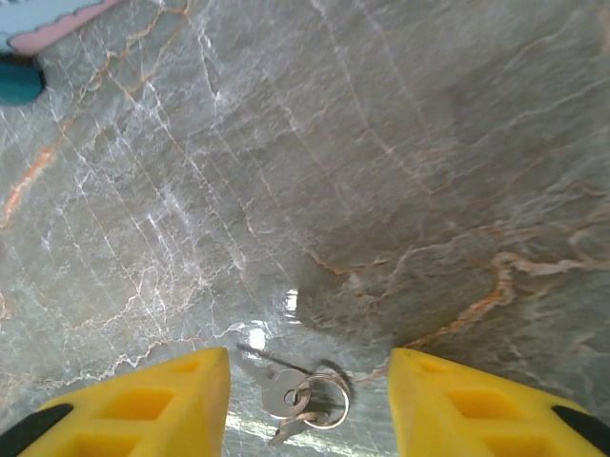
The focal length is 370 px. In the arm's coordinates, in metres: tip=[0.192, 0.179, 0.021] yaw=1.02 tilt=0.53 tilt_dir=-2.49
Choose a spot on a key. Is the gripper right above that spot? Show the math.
Key: at (277, 386)
Where the gripper would land: (327, 346)
Error right in the image ≈ -0.016 m
Error up in the image ≈ -0.018 m
Image right, in the arm's axes = (cos(yaw), sin(yaw)) = (cos(1.02), sin(1.02)) = (0.523, 0.852)
Image up, in the arm's axes = (-sin(yaw), cos(yaw)) = (-0.852, 0.523)
Move = error right · image right + error up · image up = -0.016 · (0.523, 0.852) + (-0.018) · (-0.852, 0.523) = (0.007, -0.023) m
New position = tip + move = (0.192, 0.179) + (0.007, -0.023) = (0.199, 0.156) m
Length of the move = √(0.007² + (-0.023)²) = 0.024 m
Lined up (within 0.02 m)? 0.024 ≥ 0.02, so no
